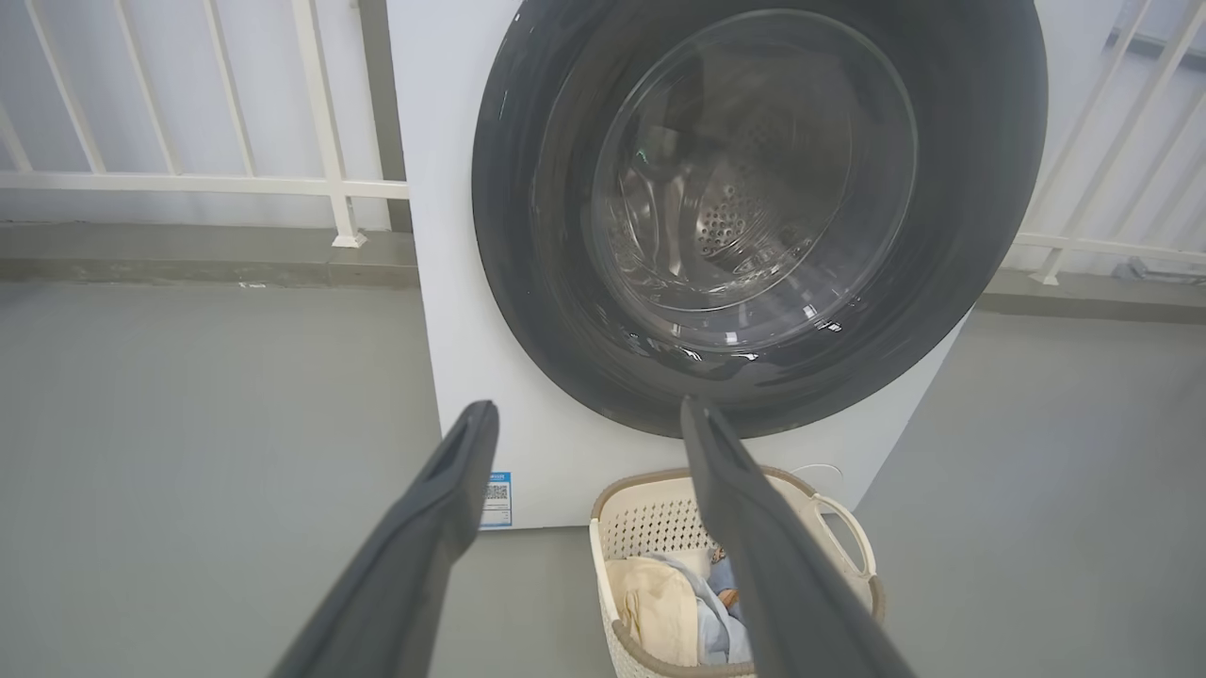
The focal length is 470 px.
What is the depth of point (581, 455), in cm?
55.0
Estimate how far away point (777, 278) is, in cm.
51.2
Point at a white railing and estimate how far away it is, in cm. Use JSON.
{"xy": [187, 183], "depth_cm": 103.7}
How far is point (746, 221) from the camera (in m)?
0.478
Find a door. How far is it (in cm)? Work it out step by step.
Location: (529, 282)
Opposite edges: (475, 218), (1021, 218)
Span in the image = 1021 - 475 = 546 px
Actual span: about 47.2 cm
Distance from the camera = focal length * actual span / span in the image = 470 * 47.2 / 546 = 40.6 cm
